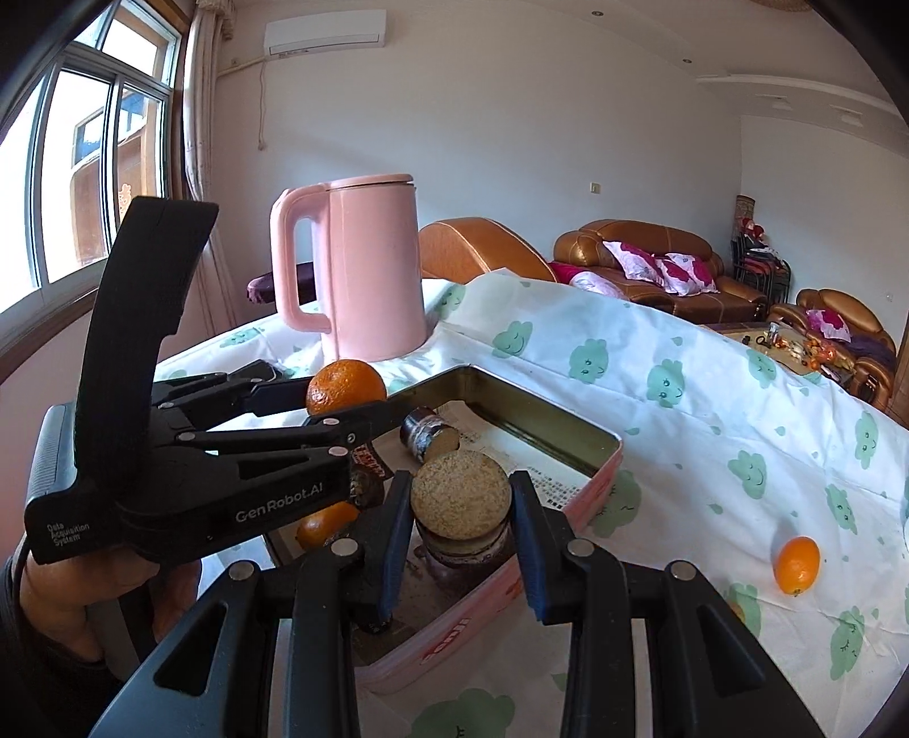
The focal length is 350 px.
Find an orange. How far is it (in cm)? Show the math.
Position in the image: (348, 382)
Edge pixels: (307, 392), (380, 375)
Apparent size = √((380 - 307)² + (392 - 375)²) = 75 px
Real size ≈ 4.1 cm
Distance from the camera = focal length × real size / apparent size = 350 × 4.1 / 75 = 19.1 cm
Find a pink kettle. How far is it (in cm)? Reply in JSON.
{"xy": [364, 218], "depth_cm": 32.4}
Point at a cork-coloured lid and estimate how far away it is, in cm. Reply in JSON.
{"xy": [459, 493], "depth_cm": 10.7}
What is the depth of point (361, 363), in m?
0.190
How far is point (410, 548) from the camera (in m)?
0.188
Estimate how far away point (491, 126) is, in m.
1.958
